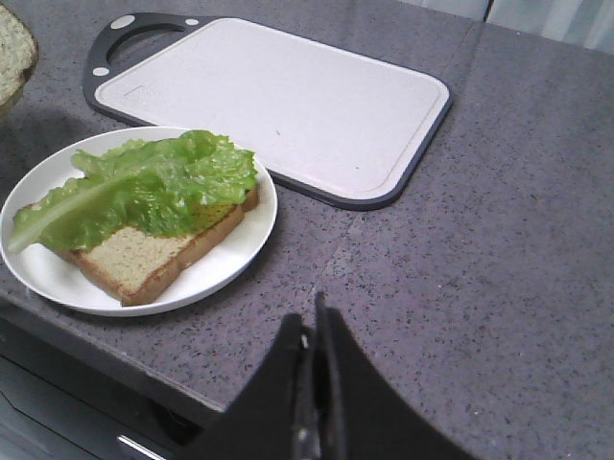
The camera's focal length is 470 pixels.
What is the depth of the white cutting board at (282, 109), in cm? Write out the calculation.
Real size ≈ 30.4 cm
Edge pixels: (132, 65), (421, 151)
Size in the image = √((421 - 132)² + (151 - 65)²) = 302 px
Distance = focal length × real size / size in the image = 470 × 30.4 / 302 = 47.3 cm
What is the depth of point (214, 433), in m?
0.068
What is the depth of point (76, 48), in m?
0.515
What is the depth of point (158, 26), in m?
0.558
